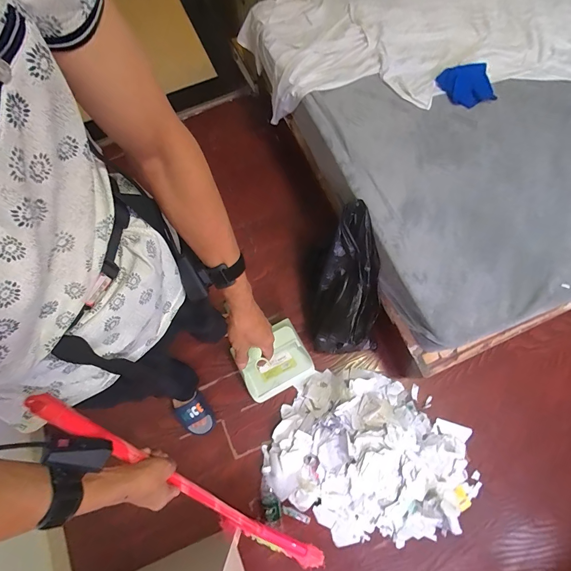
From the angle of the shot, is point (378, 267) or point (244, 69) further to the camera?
point (244, 69)

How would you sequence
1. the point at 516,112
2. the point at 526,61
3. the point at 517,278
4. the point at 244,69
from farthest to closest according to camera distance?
the point at 244,69, the point at 526,61, the point at 516,112, the point at 517,278

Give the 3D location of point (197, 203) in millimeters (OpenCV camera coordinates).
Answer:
(-109, -101, 394)

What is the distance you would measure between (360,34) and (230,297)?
1250mm

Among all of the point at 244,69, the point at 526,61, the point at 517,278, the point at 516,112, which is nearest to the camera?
the point at 517,278

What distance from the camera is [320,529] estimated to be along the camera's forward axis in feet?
3.828

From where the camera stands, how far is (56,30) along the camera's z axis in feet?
0.682

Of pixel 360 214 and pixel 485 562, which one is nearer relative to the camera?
pixel 360 214

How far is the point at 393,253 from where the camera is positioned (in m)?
0.989

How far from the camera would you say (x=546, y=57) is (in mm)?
1196

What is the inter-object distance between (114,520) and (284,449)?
691 mm

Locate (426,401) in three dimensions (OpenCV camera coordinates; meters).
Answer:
(0.562, 0.463, 1.273)

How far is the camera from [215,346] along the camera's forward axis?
134.3 cm

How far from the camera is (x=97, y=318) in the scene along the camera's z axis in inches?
13.74

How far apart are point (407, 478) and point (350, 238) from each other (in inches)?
33.75

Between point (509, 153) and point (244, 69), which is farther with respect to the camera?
point (244, 69)

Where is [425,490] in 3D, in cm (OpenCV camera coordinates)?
(49.3, 72.4, 112.3)

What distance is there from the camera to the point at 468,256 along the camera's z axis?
991mm

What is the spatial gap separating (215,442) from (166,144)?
124.5 centimetres

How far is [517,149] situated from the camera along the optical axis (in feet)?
3.488

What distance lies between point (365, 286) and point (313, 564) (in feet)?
3.041

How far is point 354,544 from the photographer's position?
116.2cm

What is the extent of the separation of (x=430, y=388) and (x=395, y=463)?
333 millimetres
